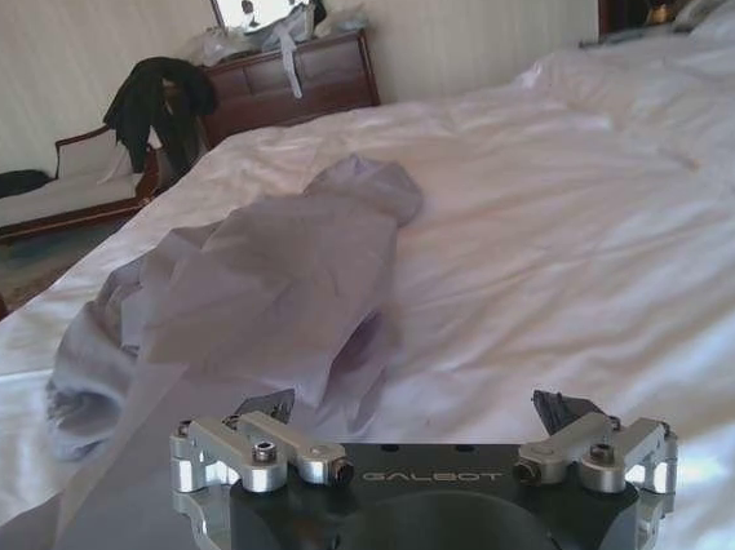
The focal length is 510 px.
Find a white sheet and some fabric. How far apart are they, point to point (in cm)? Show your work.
White sheet: pixel (607, 247), depth ~ 54.6 cm
Fabric: pixel (136, 111), depth ~ 286.2 cm
Gap across the image ~ 192.9 cm
Depth gap = 286.2 - 54.6 = 231.6 cm
Total distance = sqrt(gap across the image**2 + depth gap**2) = sqrt(192.9**2 + 231.6**2) = 301.4 cm
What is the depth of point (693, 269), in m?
0.477
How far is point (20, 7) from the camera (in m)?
3.311
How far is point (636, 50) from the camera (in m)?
1.385
